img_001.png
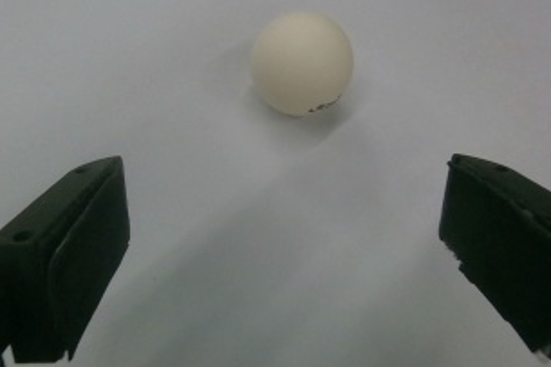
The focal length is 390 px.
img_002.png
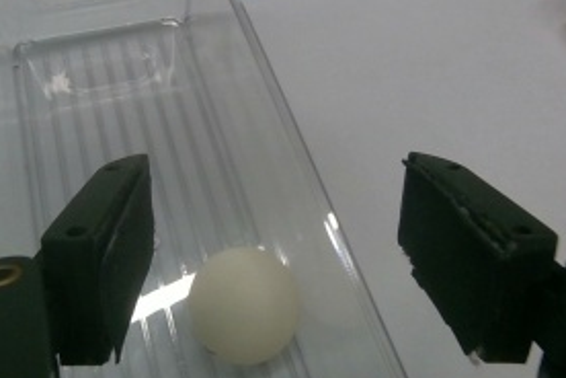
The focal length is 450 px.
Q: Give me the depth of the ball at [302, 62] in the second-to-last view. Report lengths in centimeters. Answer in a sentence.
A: The picture puts the ball at [302, 62] in the second-to-last view at a depth of 13.9cm.
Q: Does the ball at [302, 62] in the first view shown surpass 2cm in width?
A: Yes.
